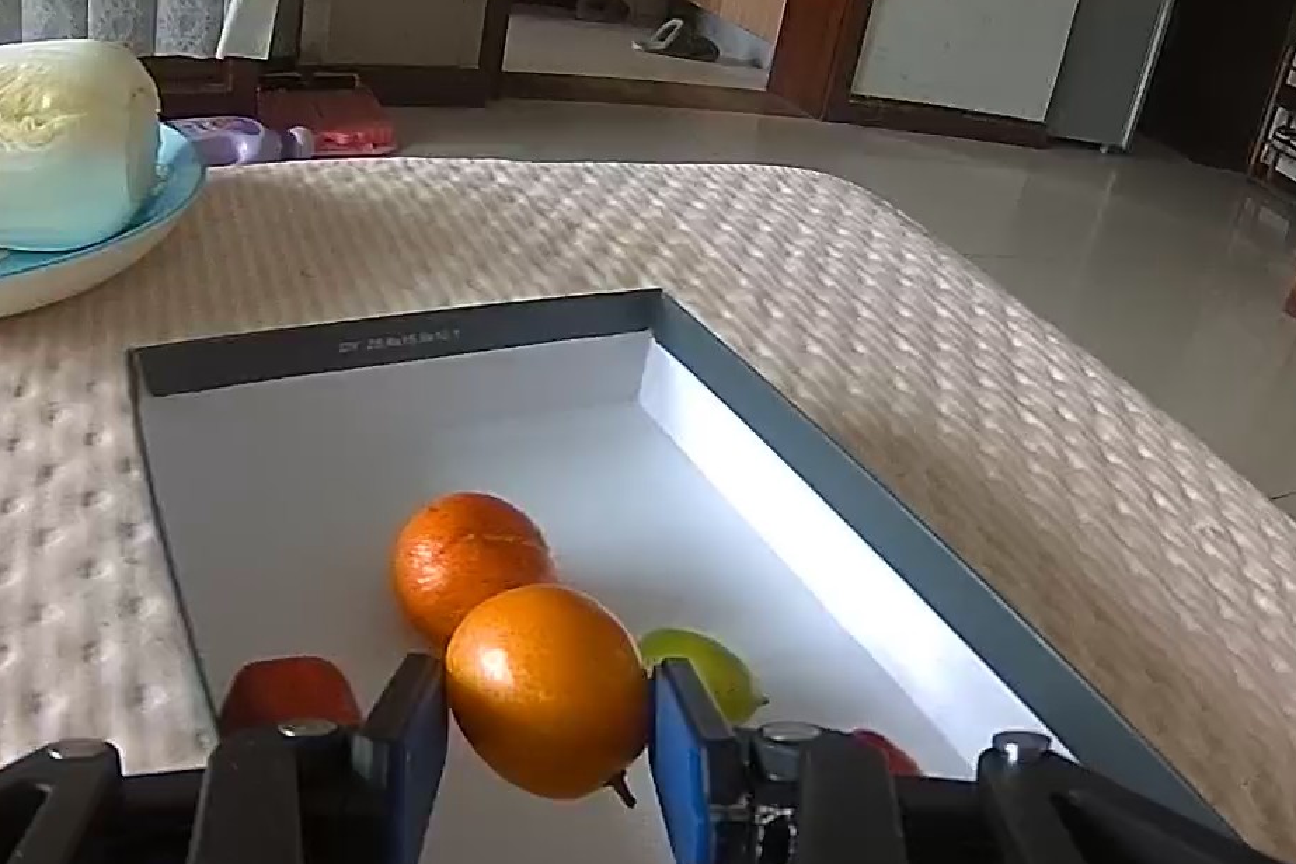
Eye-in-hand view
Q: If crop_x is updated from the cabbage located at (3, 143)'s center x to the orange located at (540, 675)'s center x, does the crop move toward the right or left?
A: Right
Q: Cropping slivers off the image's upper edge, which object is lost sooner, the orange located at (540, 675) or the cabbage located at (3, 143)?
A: The cabbage
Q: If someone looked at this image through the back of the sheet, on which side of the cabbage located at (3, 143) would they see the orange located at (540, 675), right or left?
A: Left
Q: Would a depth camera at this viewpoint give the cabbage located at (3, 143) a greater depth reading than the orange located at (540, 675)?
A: Yes
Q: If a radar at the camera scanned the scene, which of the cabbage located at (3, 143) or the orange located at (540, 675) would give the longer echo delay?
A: The cabbage
